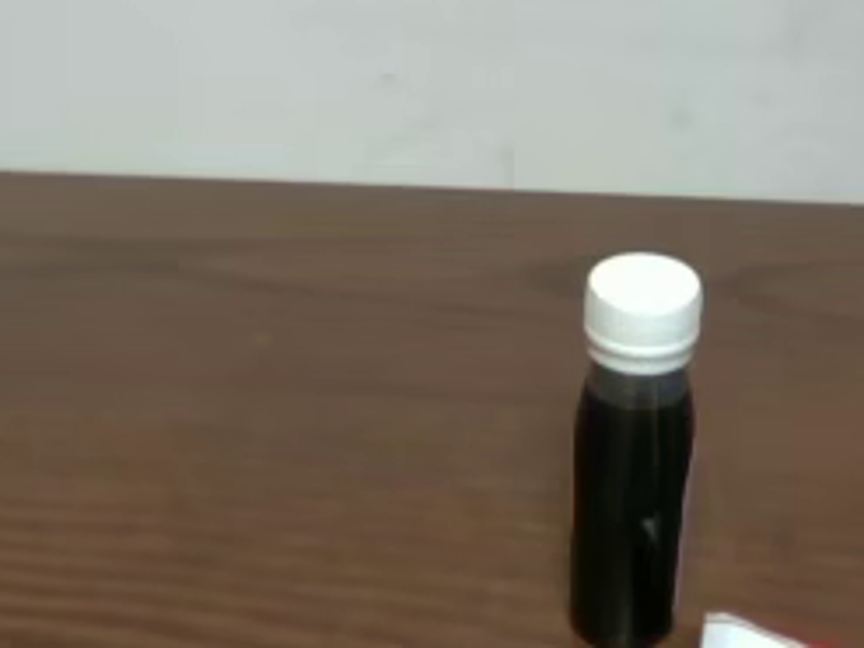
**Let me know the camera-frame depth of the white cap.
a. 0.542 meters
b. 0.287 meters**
b.

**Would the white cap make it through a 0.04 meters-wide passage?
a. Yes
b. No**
a.

